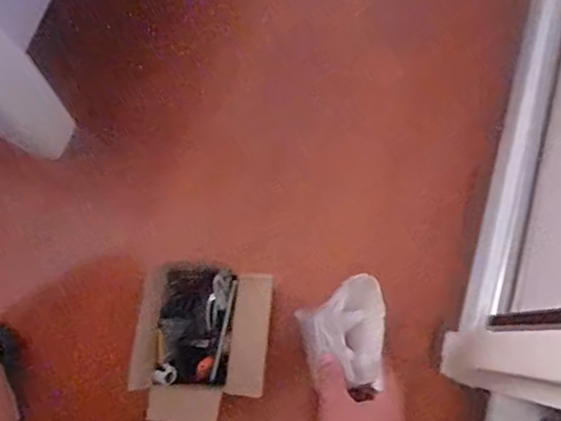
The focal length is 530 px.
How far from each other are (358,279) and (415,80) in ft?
1.77

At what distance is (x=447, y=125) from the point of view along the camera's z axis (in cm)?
94.3

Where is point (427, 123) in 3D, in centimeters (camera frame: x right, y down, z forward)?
(26.6, -15.7, 95.3)

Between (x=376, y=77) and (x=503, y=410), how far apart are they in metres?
0.55

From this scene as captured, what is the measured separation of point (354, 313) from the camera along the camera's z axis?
551 millimetres

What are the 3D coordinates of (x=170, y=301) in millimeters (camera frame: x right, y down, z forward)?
(-120, 100, 579)

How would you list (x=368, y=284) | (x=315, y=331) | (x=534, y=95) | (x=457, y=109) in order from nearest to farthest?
(x=368, y=284) → (x=315, y=331) → (x=534, y=95) → (x=457, y=109)

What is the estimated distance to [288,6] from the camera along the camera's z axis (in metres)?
0.77

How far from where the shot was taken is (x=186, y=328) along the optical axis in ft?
1.89

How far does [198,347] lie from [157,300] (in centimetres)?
6.8

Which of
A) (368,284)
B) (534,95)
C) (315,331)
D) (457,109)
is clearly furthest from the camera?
(457,109)

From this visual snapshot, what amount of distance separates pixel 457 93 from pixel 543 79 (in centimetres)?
30.4

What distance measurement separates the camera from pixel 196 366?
577 millimetres

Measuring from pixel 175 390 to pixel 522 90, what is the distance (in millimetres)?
543

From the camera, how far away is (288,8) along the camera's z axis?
0.77m

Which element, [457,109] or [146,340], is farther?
[457,109]

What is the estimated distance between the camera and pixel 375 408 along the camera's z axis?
2.221ft

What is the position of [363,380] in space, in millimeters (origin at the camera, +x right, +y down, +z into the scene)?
(82, 167, 519)

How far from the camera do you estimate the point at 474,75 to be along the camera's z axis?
3.140 feet

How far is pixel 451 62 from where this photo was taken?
0.95 metres

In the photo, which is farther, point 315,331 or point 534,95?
point 534,95

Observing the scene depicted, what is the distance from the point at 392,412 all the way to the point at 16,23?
2.163ft

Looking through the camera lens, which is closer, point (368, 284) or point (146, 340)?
point (368, 284)
